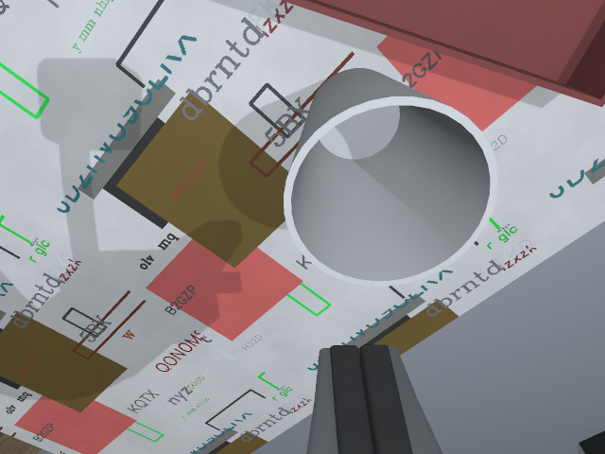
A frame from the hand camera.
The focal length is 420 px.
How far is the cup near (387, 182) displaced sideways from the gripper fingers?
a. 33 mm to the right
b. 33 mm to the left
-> a. 33 mm to the right
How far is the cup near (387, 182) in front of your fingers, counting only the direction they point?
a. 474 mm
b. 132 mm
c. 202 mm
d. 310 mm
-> b. 132 mm
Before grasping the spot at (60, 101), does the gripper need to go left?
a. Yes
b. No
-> a. Yes
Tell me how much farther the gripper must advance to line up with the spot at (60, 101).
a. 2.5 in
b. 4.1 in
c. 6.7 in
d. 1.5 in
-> c. 6.7 in
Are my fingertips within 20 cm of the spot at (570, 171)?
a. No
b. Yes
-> a. No
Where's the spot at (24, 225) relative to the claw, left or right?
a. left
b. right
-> a. left
